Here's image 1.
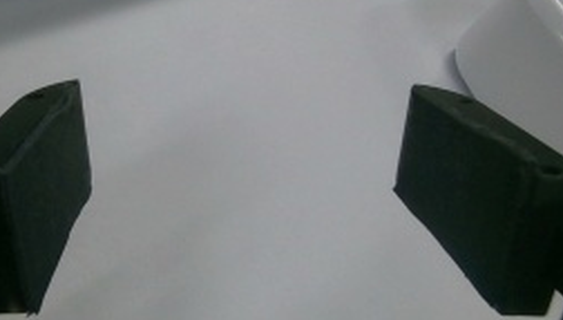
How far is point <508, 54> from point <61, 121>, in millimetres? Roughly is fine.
218
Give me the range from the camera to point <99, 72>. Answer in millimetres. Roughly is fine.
187
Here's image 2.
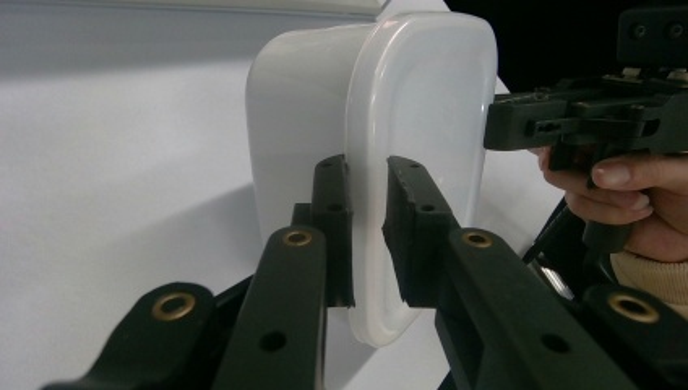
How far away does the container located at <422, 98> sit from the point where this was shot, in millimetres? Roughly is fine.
153
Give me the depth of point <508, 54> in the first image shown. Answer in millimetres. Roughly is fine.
242
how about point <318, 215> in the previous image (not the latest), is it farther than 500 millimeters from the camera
no
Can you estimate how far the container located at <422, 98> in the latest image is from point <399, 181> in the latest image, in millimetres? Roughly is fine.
71
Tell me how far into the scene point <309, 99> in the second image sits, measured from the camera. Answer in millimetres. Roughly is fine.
129
